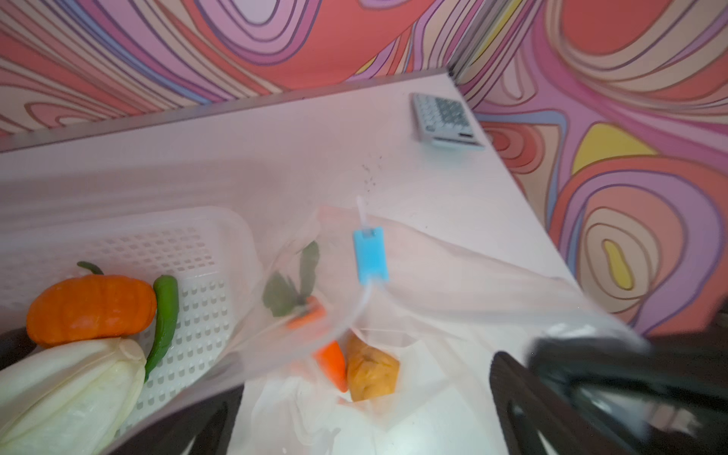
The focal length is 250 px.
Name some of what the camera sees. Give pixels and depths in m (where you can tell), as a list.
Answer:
- green pepper [165,315]: 0.272 m
- potato [372,374]: 0.283 m
- pumpkin [90,309]: 0.218 m
- blue slider [370,256]

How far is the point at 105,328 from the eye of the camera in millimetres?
223

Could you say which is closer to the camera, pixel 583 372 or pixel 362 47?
pixel 583 372

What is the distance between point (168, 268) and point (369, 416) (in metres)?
0.292

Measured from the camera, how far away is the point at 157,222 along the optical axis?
23.5 cm

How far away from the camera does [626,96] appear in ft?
1.312

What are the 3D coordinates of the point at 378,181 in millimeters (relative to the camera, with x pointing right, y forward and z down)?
(22, 442, -69)

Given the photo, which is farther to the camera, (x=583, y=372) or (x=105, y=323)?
(x=105, y=323)

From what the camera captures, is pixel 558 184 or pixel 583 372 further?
pixel 558 184

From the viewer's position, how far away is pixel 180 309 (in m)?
0.296

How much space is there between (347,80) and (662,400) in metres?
0.564

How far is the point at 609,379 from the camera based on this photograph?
84mm

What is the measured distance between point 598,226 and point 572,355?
548mm

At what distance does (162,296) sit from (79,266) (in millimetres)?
71

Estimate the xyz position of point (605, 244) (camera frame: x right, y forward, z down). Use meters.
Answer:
(0.458, 0.486, 0.038)

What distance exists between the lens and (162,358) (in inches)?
10.94

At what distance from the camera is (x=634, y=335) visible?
0.300ft

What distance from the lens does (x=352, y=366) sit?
0.969ft
